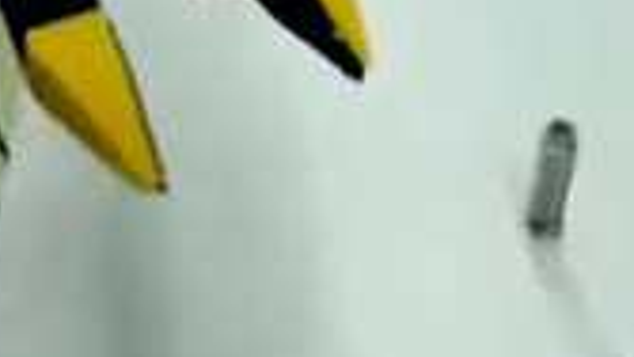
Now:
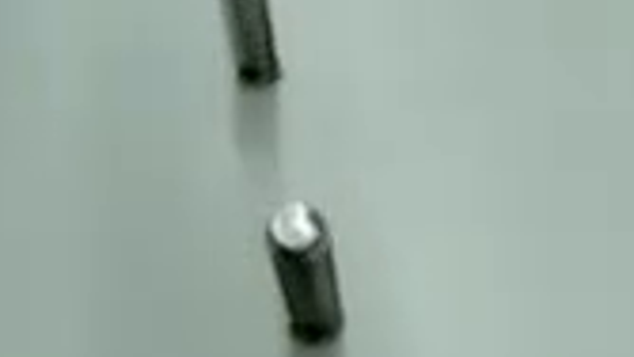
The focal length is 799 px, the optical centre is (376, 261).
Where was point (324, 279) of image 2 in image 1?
out of view
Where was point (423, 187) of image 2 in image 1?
out of view
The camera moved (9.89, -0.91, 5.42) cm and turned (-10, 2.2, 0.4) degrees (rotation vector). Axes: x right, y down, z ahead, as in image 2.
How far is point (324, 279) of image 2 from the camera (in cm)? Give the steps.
Match in image 1: out of view, so can't triangulate
Depth by eye ≈ 20.0 cm
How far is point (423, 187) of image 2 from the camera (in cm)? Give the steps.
Match in image 1: out of view, so can't triangulate
Depth by eye ≈ 25.5 cm
